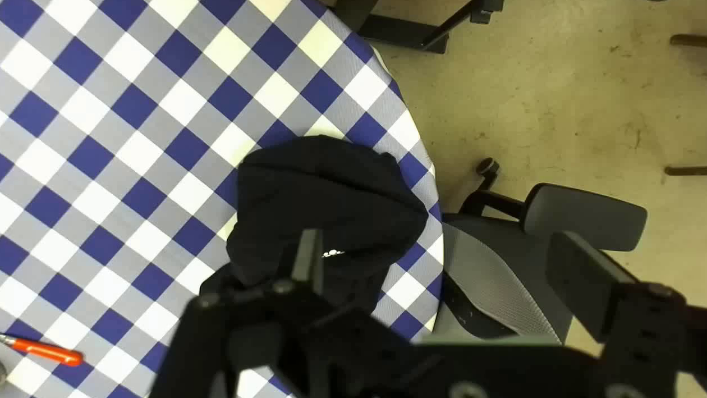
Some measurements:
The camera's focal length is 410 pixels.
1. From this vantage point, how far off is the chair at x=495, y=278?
~62.7 centimeters
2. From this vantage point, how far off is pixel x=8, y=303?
~56.5 centimeters
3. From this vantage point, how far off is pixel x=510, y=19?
~136.1 centimeters
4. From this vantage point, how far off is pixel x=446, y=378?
~7.5 centimeters
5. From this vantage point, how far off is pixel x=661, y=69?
~144.4 centimeters
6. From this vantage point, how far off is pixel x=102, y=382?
~60.4 centimeters
